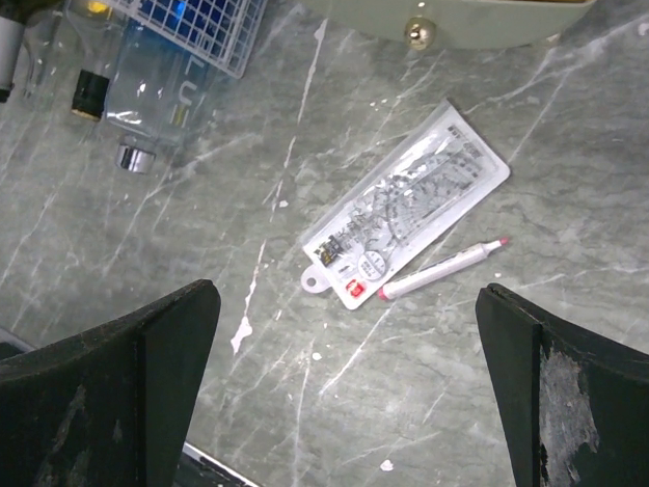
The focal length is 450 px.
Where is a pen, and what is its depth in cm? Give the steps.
Pixel: (480, 250)
Endpoints: (379, 296), (507, 240)
Size in pixels = sqrt((507 - 379)^2 + (296 - 240)^2) = 140 px
True size ≈ 11.0 cm
Depth = focal length * true size / size in pixels = 450 * 11.0 / 140 = 35.4 cm
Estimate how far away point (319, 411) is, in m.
0.395
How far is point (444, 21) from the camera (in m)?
0.304
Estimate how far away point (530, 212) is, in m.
0.340
